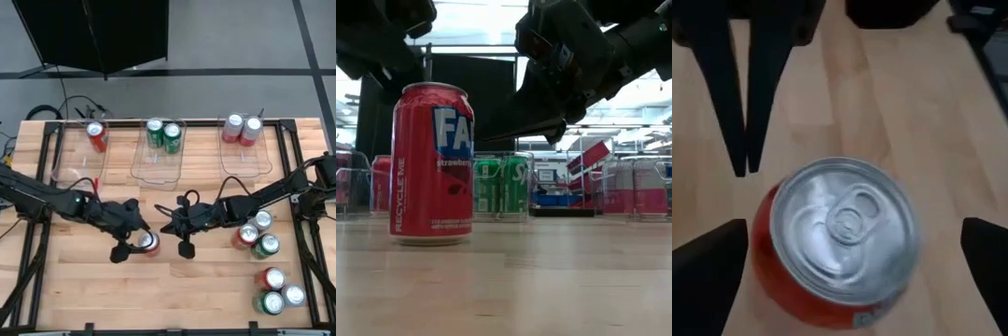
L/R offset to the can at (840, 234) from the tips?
left 0.004 metres
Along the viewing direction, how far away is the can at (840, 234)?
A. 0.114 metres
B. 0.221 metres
A. 0.114 metres
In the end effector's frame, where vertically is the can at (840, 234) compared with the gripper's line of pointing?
down 0.002 metres
